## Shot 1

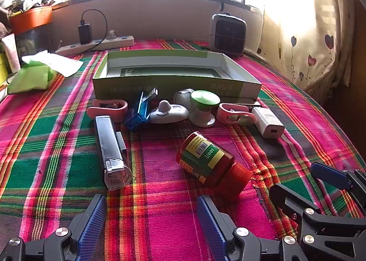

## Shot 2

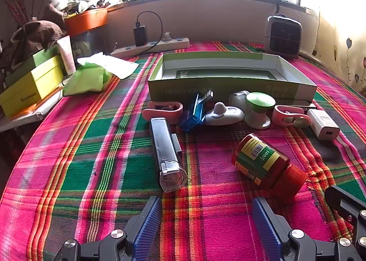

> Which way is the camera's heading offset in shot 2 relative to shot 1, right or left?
left
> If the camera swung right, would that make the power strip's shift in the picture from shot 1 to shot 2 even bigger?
no
